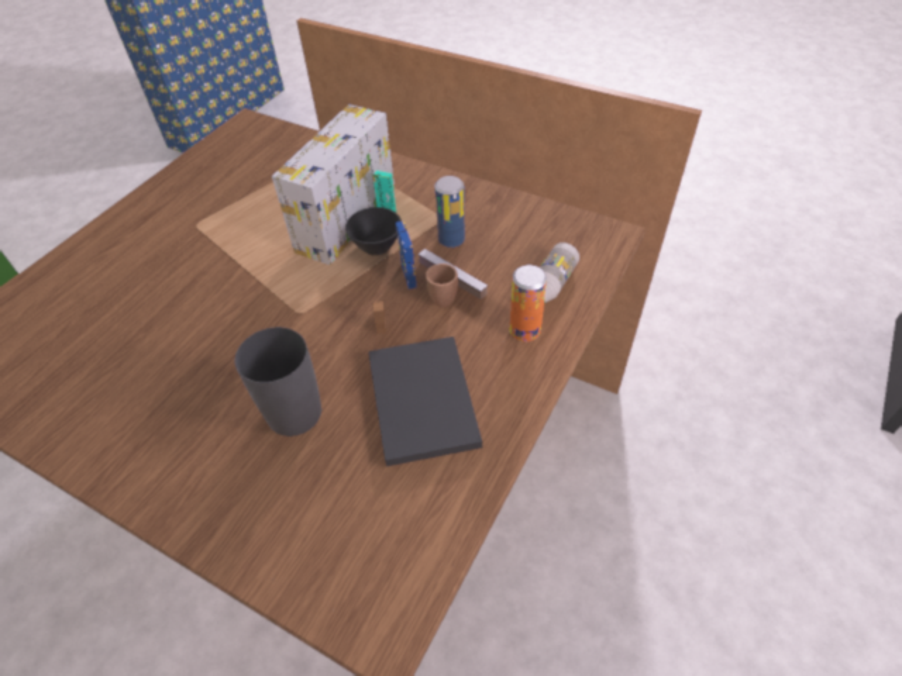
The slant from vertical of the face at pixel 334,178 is 1°.
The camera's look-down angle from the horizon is 50°.
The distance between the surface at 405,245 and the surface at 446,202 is 0.12 m.
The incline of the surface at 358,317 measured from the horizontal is 0°.
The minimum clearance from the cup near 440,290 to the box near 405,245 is 0.03 m.
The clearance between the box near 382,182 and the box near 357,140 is 0.02 m.
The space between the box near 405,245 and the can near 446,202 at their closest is 0.07 m.
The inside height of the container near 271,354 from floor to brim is 0.14 m.
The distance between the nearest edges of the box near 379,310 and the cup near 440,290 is 0.09 m.
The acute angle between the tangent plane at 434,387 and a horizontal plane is 0°.
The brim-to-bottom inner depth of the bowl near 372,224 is 0.05 m.
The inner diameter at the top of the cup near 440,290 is 0.05 m.
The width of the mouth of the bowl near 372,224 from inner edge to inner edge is 0.10 m.
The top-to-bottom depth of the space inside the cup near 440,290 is 0.06 m.
